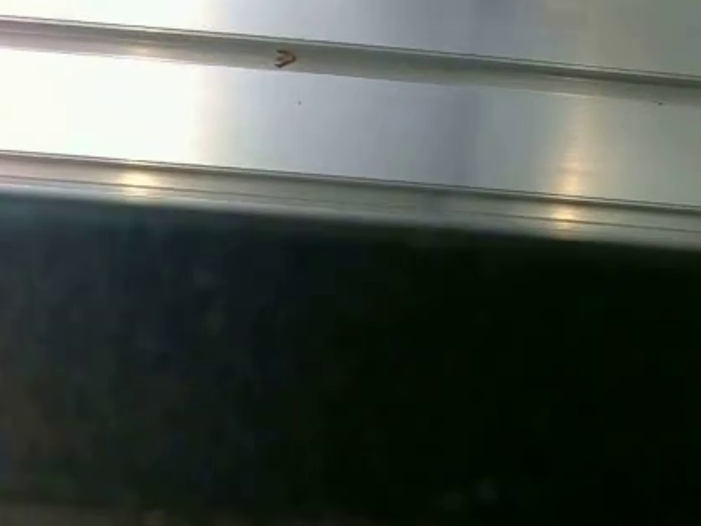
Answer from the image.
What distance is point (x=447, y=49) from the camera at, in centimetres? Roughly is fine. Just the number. 20
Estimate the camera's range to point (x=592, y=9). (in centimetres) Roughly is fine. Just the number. 20
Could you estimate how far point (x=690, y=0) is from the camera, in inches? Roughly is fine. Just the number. 8
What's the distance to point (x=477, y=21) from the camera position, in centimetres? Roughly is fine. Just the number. 20
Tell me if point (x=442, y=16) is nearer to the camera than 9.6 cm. no
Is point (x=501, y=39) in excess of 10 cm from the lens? yes
